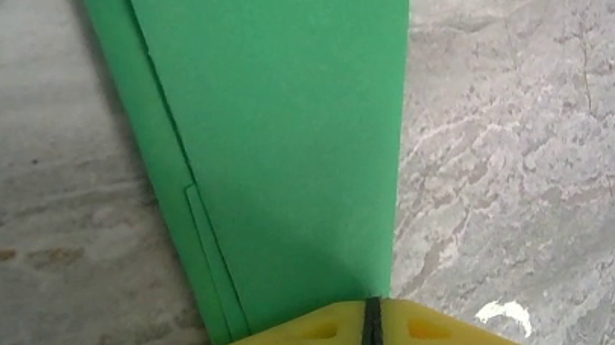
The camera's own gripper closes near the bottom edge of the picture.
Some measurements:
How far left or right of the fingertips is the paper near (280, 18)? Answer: Left by 1.2 centimetres
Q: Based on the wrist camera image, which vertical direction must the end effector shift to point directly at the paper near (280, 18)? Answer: Up
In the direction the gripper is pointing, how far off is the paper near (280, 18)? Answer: Approximately 0.5 centimetres
